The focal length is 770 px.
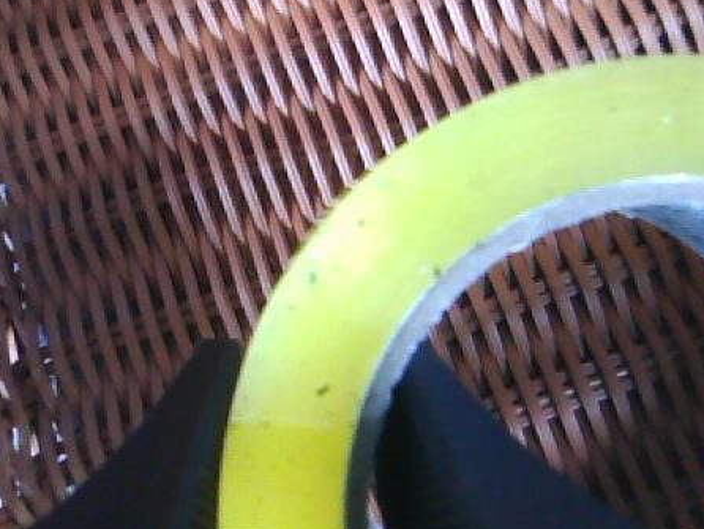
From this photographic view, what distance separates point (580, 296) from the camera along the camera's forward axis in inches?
6.61

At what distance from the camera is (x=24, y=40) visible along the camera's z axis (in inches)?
7.18

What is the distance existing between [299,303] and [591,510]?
0.037 m

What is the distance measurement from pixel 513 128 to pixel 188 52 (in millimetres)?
114

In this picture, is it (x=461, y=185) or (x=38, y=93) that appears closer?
(x=461, y=185)

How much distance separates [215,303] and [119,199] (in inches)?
1.31

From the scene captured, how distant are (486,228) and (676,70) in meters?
0.027

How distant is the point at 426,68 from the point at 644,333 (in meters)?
0.074

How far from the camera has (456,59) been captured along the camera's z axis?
174 mm

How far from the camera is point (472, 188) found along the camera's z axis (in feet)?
0.287

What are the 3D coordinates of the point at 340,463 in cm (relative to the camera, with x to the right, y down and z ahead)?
(-0.1, 2.2, 9.0)

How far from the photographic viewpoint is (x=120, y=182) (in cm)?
17.7

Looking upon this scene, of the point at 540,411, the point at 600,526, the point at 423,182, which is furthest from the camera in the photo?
the point at 540,411

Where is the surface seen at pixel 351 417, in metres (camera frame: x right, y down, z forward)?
(0.000, 0.017, 0.089)

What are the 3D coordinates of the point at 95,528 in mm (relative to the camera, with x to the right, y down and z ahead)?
(-21, 22, 67)

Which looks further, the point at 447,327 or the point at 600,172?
the point at 447,327

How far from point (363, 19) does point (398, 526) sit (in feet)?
0.391

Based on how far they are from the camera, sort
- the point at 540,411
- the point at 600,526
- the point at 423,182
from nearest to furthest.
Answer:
the point at 600,526 → the point at 423,182 → the point at 540,411

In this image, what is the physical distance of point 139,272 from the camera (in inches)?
6.90

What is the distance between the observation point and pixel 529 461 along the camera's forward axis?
77mm

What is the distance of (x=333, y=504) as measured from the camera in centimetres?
9.0

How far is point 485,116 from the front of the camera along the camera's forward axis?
0.087 metres
